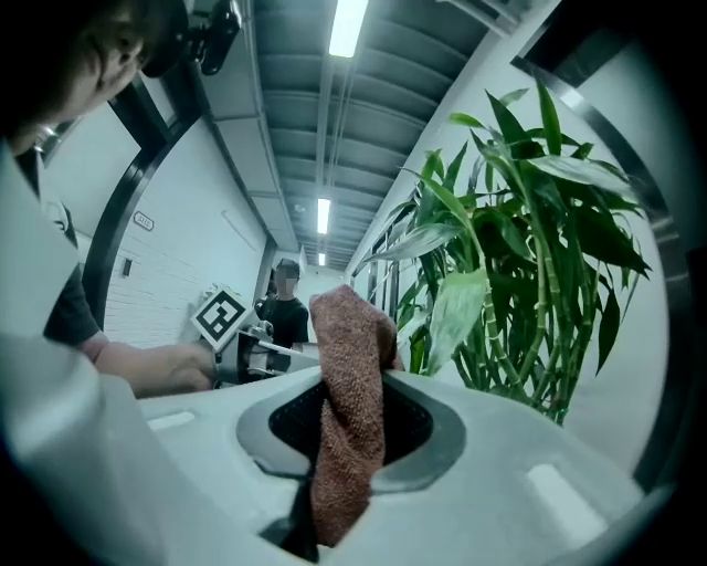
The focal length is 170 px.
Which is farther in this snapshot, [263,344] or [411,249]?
[411,249]

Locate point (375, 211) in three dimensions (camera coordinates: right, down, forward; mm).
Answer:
(367, -1407, 3012)

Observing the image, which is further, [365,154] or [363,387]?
[365,154]

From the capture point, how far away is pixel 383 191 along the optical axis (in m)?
2.498

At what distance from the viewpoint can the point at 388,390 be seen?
79 millimetres

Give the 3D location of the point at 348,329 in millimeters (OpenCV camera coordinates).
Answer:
(-4, 23, 86)

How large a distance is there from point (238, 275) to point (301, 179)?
84.90 inches

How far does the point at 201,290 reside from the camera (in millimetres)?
1894

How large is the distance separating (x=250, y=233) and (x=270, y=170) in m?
1.772

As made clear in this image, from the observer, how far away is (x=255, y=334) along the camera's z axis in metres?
0.190

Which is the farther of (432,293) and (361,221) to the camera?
(361,221)

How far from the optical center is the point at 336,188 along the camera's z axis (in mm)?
2493

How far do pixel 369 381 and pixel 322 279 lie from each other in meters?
4.591

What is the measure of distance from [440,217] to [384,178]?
2.405 m

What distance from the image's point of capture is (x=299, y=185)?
2461 mm

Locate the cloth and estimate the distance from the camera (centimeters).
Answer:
(347, 364), 7.6 centimeters

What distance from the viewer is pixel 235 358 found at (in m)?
0.152

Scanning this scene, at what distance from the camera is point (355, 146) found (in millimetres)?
1756
